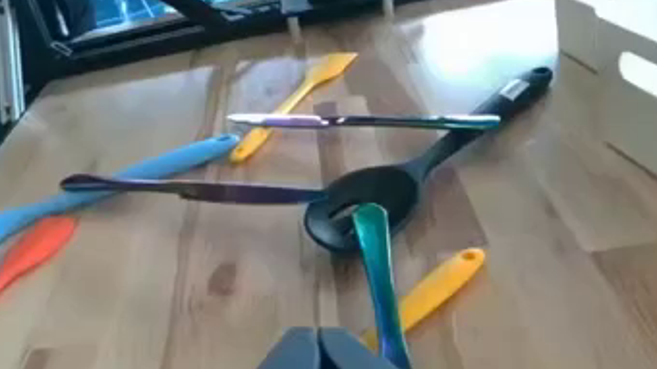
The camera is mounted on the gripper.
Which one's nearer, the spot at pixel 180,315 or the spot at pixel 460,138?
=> the spot at pixel 180,315
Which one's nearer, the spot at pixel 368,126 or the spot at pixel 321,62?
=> the spot at pixel 368,126
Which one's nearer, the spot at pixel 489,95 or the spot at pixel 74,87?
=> the spot at pixel 489,95
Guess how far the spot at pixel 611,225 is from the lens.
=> ~352 millimeters
